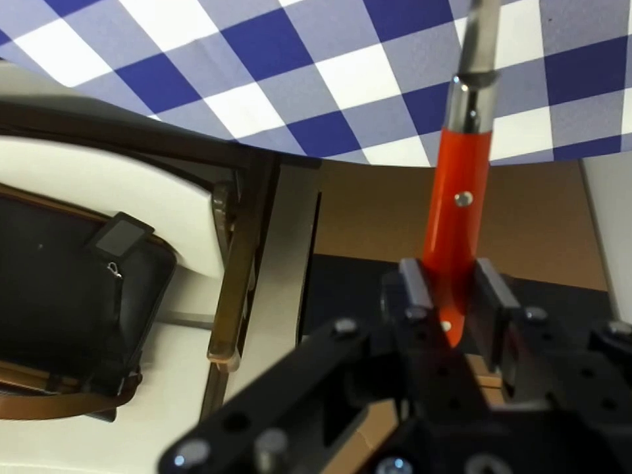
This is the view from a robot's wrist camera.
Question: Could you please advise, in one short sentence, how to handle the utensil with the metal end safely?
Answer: Please hold it firmly by its coloured handle and keep the metal end pointed away from people.

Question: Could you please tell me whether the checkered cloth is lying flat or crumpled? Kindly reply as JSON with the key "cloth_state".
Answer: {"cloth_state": "flat"}

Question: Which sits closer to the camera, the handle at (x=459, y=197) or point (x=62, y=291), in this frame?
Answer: Of the handle at (x=459, y=197) and point (x=62, y=291), the one in front from the camera's view is the handle at (x=459, y=197).

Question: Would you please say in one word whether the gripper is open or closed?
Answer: Closed

